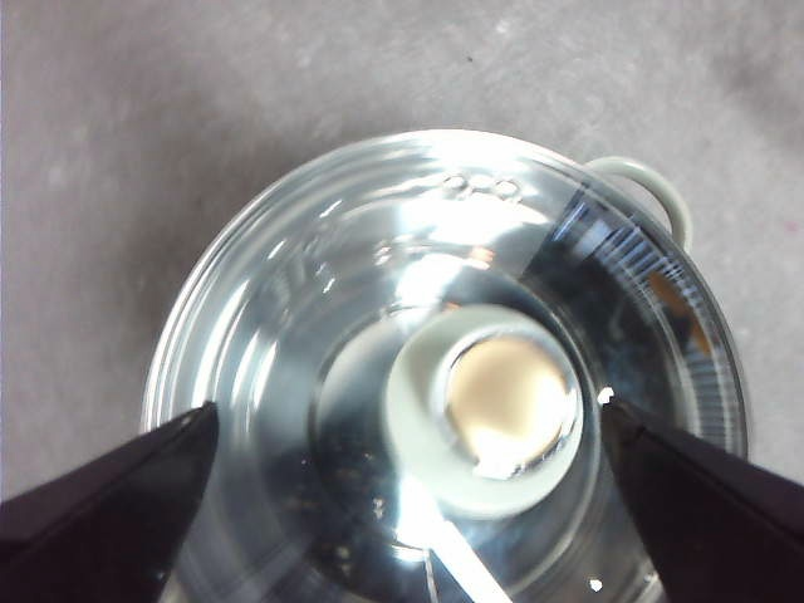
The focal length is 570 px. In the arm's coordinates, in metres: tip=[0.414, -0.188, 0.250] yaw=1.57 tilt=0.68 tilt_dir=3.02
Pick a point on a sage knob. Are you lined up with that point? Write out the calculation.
Sage knob: pixel (488, 403)
Spot straight below the gripper: (393, 441)
Gap right in the image: about 0.028 m
Gap up in the image: about 0.009 m
Image right, in the arm's axes = (cos(yaw), sin(yaw)) = (cos(1.57), sin(1.57)) = (0.001, 1.000)
Image up, in the arm's axes = (-sin(yaw), cos(yaw)) = (-1.000, 0.001)
Move = gap right * image right + gap up * image up = 0.028 * (0.001, 1.000) + 0.009 * (-1.000, 0.001) = (-0.009, 0.028) m
New position = tip + move = (0.414, -0.188) + (-0.009, 0.028) = (0.405, -0.160) m
Length of the move = sqrt((-0.009)^2 + 0.028^2) = 0.029 m
Lined up (within 0.02 m)? 0.029 >= 0.02, so no
